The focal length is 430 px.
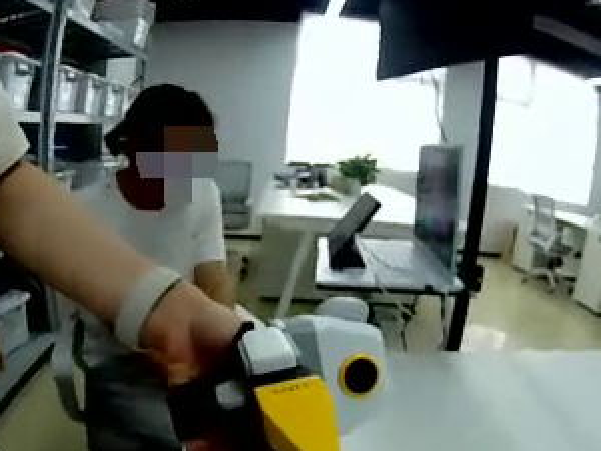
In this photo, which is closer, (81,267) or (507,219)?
(81,267)

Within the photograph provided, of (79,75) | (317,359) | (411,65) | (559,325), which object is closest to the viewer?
(317,359)

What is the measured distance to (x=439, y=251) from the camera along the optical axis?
83.3 cm

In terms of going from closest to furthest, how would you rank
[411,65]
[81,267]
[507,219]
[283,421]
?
[283,421] → [81,267] → [411,65] → [507,219]

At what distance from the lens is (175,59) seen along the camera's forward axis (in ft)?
13.811

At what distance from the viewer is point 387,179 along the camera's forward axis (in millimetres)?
4386

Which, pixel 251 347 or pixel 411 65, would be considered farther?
pixel 411 65

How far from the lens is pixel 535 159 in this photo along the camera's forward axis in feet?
14.772

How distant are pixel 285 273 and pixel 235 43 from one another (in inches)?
104.41

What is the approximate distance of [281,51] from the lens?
423.4 cm

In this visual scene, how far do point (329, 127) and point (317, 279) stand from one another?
3832 mm

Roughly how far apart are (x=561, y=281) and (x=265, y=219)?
3.594m

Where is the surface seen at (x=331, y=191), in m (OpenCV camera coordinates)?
(0.240, -0.267, 3.299)

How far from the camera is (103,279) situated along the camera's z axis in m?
0.319

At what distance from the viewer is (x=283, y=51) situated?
13.888ft

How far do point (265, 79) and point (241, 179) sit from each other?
1.190 m

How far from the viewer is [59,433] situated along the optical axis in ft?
4.131

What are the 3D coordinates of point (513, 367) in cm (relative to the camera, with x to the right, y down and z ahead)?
(37.5, 23.9, 64.5)

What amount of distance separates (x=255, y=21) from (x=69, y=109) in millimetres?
2666

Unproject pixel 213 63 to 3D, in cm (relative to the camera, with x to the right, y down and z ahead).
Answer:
(-92.1, -174.8, 423.6)

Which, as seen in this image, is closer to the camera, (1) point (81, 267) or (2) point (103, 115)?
(1) point (81, 267)

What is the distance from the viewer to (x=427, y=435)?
1.513 feet

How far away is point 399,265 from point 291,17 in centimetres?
406.7
